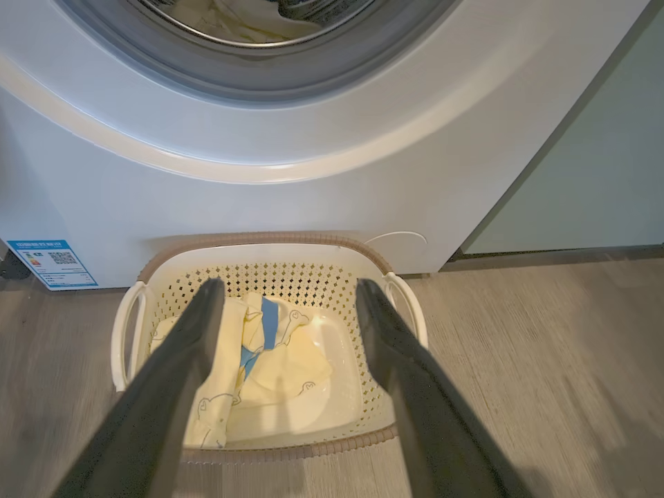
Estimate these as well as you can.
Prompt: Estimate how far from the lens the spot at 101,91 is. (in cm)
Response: 24.6cm.

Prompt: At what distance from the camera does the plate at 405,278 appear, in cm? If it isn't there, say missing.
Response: missing

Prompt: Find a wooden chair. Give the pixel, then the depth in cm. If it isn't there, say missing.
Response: missing

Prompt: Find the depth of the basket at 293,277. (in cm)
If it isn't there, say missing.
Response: 45.8cm.

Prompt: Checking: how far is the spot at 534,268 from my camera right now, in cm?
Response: 66.9cm.

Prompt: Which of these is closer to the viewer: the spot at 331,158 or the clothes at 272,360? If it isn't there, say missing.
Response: The spot at 331,158.

